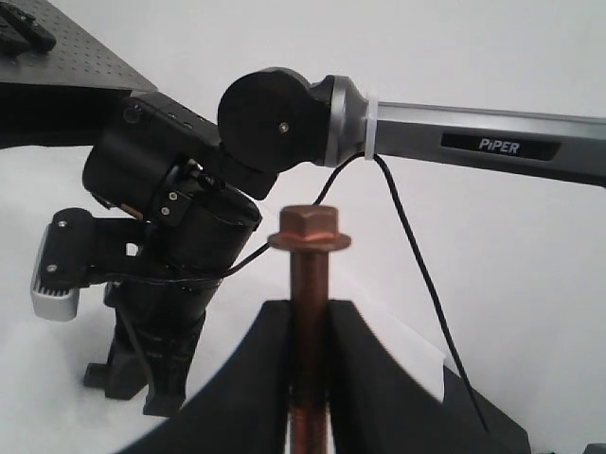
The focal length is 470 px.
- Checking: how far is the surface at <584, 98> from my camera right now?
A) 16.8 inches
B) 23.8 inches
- B)
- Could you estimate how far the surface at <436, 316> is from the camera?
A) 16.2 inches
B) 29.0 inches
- B)
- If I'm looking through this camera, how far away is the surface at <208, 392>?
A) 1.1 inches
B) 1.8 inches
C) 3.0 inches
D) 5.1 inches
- C)
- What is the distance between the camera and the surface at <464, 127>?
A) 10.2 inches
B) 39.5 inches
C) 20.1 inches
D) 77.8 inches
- A)
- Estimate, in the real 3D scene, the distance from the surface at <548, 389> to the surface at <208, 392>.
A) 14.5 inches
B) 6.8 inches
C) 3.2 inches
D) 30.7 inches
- D)
